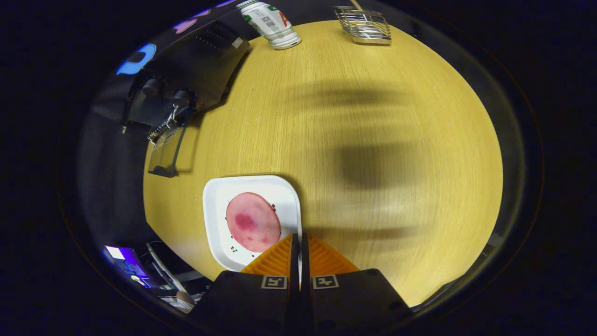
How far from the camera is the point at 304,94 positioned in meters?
0.163

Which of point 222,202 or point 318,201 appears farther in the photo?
point 222,202

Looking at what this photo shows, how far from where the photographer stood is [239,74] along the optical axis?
215mm

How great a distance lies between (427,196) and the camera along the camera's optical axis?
4.37 inches

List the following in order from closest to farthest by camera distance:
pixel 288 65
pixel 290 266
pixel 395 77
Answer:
pixel 290 266
pixel 395 77
pixel 288 65

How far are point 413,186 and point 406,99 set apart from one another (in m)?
0.109

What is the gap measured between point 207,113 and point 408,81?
0.338 meters

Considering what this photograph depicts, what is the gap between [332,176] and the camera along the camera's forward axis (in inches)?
5.81

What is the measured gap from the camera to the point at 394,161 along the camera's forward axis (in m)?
0.126

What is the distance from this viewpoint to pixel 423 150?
115mm

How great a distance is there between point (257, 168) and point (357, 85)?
166 millimetres

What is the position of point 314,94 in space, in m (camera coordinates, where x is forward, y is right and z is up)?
(0.158, 0.014, 0.108)

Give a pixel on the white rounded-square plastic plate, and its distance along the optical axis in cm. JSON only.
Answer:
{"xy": [219, 210], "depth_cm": 19.4}

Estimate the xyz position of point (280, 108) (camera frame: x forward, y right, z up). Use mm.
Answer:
(173, -28, 94)

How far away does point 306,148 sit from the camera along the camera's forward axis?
15.9cm

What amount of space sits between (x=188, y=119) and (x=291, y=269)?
1.054 ft

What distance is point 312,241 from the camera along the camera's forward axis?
12.7 centimetres

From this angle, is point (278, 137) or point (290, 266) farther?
point (278, 137)
